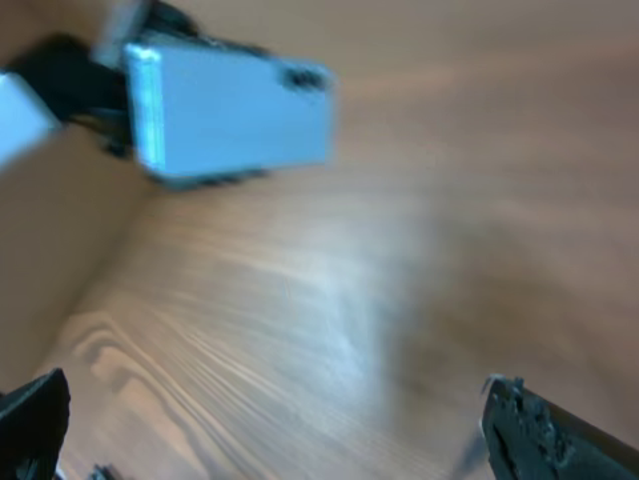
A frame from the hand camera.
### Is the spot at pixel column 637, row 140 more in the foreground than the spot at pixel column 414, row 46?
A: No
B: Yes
B: Yes

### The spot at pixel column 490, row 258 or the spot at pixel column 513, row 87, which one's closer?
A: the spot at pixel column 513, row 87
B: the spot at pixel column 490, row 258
B: the spot at pixel column 490, row 258

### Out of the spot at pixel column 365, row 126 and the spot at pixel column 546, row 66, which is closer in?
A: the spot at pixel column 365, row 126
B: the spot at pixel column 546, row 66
B: the spot at pixel column 546, row 66

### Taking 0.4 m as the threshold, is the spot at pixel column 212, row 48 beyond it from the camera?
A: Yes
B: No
B: No

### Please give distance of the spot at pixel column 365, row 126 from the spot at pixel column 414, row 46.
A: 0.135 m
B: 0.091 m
A: 0.135 m

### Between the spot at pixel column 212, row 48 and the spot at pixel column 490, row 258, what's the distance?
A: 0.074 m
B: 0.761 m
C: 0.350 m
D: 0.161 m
C: 0.350 m

